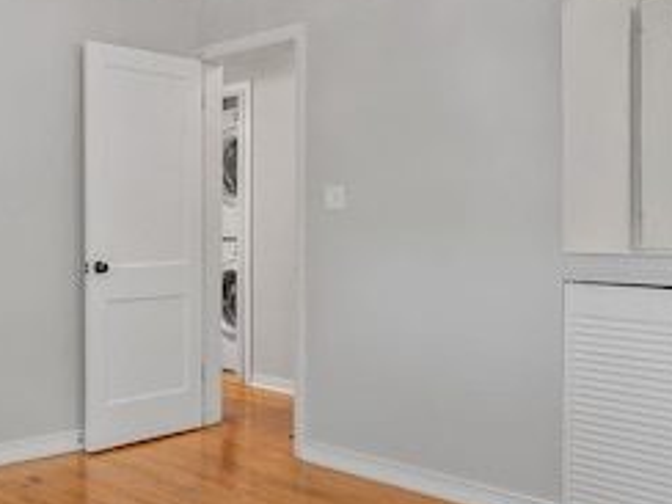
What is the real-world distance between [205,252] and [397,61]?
5.37ft

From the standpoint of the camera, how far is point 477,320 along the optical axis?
358 centimetres

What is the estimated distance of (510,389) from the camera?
348cm

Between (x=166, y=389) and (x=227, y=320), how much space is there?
5.95 feet

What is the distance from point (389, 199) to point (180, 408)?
1.77m

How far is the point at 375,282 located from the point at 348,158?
0.61 meters

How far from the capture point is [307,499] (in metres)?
3.60

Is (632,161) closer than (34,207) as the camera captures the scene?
Yes

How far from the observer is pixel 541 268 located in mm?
3383

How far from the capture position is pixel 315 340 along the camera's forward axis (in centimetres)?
421

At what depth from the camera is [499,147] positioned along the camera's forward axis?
138 inches

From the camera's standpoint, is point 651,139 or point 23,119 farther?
point 23,119

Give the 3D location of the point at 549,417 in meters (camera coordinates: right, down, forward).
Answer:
(0.81, 0.64, 3.37)

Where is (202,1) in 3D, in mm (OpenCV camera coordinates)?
(-796, -1469, 4834)

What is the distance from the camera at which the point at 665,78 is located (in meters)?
3.37

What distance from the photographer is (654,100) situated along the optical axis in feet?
11.1

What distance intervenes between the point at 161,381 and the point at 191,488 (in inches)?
38.8

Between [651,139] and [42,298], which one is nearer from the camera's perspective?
[651,139]

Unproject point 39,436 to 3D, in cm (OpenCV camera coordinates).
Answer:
(-151, 94, 413)

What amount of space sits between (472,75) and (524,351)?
115 centimetres

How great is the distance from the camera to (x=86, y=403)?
422cm
